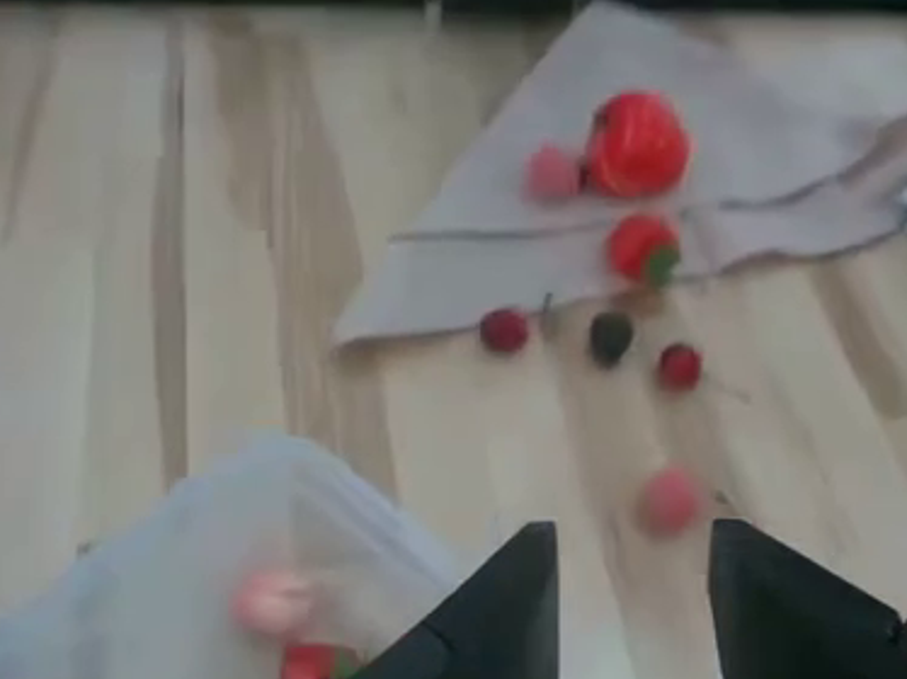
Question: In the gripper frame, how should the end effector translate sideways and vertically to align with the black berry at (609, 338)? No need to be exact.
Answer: 0.02 m right; 0.05 m down

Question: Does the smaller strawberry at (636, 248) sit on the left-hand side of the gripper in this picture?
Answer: no

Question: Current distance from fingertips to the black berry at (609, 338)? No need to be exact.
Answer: 0.31 m

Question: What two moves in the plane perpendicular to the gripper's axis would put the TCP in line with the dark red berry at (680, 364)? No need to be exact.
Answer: 0.05 m right; 0.07 m down

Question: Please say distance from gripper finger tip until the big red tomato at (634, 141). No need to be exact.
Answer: 0.39 m

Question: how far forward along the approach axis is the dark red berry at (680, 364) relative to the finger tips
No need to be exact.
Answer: 0.30 m

